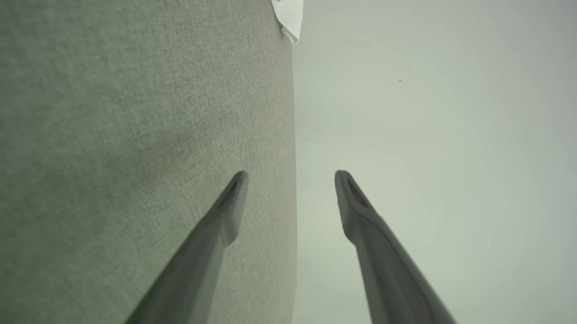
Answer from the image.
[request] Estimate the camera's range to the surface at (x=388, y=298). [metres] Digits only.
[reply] 0.06
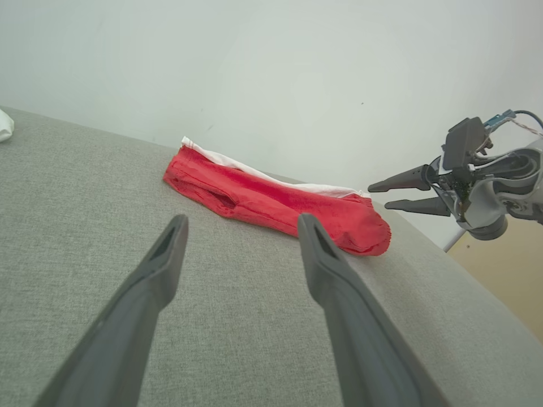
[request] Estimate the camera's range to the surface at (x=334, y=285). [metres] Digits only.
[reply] 0.08
